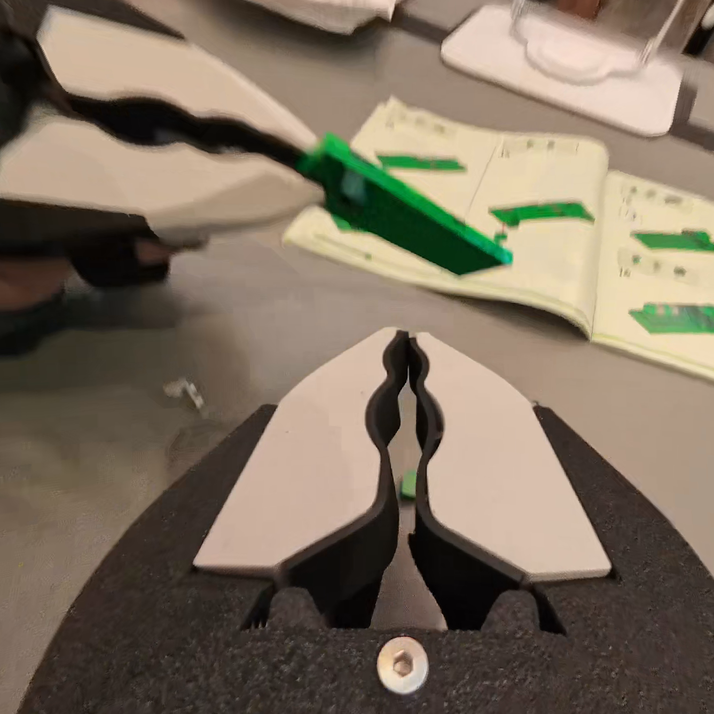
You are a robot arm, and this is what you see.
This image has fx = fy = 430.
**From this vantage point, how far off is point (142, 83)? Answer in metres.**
Roughly 0.145 metres

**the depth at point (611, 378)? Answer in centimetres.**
Roughly 22.1 centimetres

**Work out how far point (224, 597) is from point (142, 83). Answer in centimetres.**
Roughly 15.1 centimetres

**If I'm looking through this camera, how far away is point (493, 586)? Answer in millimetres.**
Roughly 63 millimetres

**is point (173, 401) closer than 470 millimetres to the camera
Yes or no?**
Yes

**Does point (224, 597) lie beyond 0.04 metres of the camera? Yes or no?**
Yes

